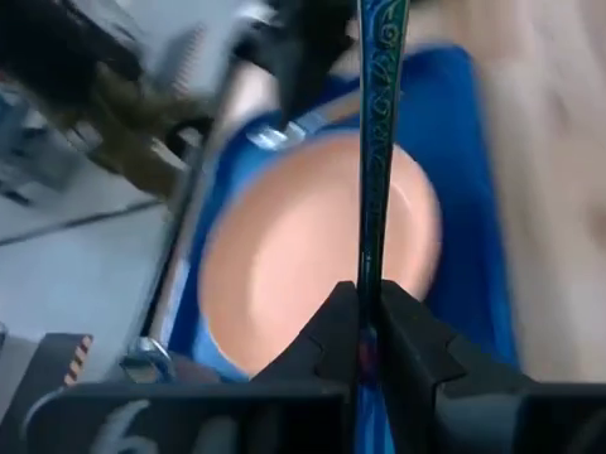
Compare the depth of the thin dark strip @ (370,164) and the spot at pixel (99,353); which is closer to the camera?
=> The thin dark strip @ (370,164).
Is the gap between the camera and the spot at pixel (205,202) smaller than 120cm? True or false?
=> True.
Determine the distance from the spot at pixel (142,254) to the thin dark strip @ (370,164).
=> 237.8cm.
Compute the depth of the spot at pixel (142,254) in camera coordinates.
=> 228.0cm.
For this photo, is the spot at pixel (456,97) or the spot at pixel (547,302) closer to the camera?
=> The spot at pixel (547,302).
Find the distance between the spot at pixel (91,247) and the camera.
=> 263.5cm.
